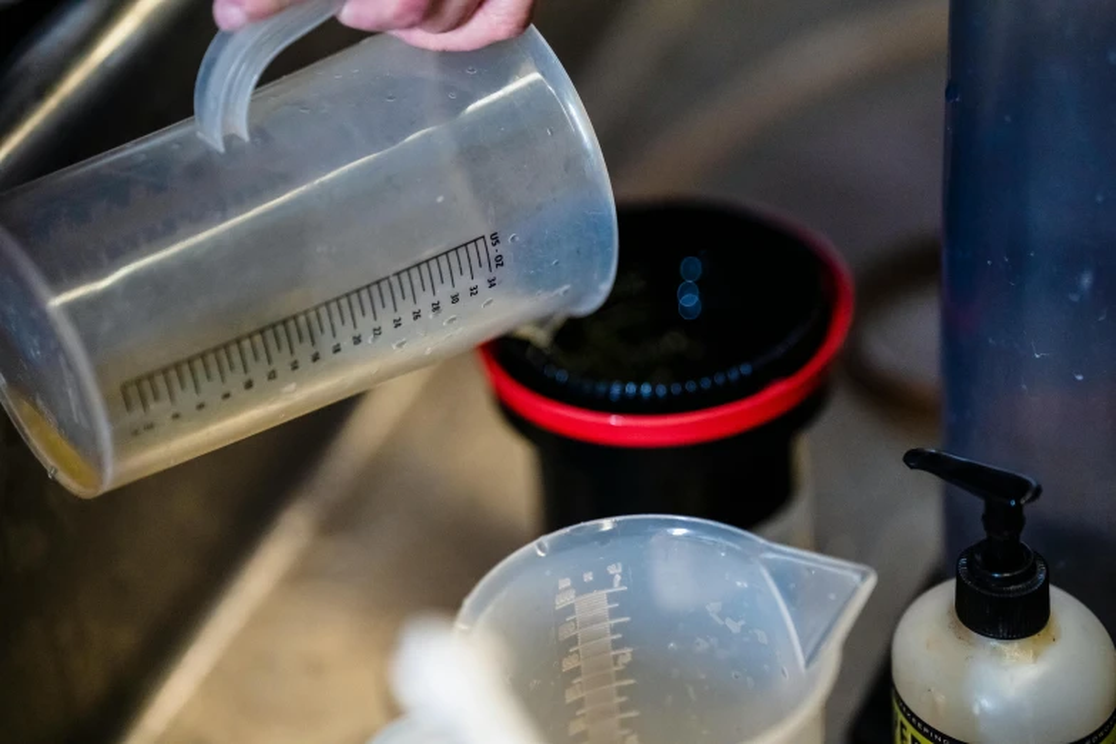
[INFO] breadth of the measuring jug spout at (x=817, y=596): 4.6 cm
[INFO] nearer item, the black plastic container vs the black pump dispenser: the black pump dispenser
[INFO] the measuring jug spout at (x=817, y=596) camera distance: 77.7 cm
